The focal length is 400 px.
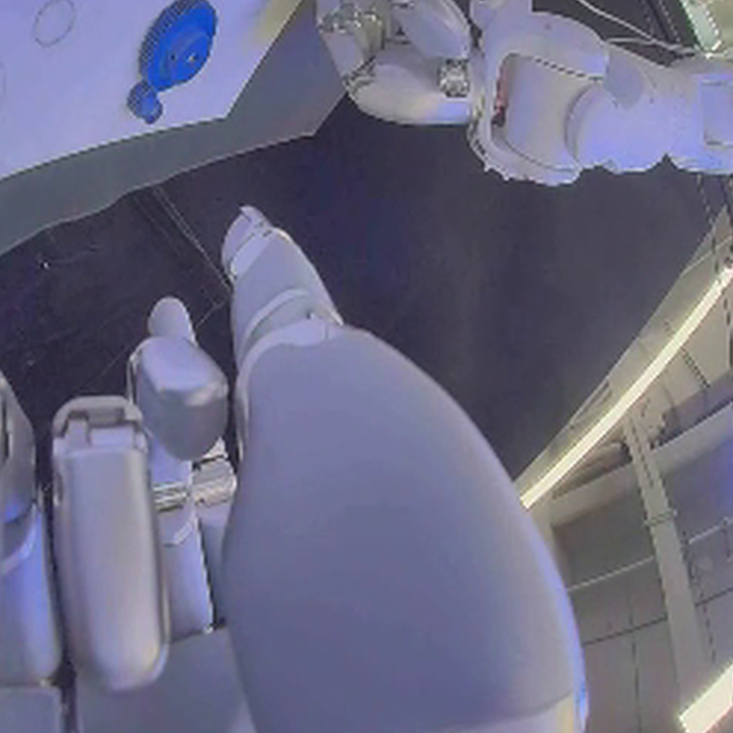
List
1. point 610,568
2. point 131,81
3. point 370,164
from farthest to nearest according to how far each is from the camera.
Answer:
point 610,568
point 370,164
point 131,81

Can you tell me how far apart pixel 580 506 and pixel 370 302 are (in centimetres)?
250.1

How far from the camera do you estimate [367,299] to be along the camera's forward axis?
1104 mm

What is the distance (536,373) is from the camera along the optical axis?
3.981 feet

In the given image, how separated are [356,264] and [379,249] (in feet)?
0.235

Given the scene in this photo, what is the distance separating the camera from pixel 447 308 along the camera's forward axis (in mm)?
1132

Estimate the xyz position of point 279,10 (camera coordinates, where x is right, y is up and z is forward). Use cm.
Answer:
(-6.8, 26.5, 31.0)

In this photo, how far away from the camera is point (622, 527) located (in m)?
2.607

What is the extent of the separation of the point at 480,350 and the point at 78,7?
1.148 m

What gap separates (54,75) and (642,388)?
2680mm

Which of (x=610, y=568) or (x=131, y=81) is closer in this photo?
(x=131, y=81)

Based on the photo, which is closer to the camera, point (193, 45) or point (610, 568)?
point (193, 45)

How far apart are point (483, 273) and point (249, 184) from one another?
2.195 feet

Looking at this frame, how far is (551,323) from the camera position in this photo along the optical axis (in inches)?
46.25

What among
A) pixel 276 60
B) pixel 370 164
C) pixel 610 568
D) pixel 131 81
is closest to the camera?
pixel 131 81

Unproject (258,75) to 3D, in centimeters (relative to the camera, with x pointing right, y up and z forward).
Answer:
(-10.7, 25.8, 38.4)

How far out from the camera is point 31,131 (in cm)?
16.4

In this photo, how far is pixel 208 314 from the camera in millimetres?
951

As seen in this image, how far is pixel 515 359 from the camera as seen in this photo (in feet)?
3.914

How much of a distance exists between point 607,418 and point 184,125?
2.538 metres

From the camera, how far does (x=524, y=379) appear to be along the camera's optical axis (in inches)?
47.79

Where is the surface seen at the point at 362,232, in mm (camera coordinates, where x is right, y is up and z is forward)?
(-7, 288, 1054)
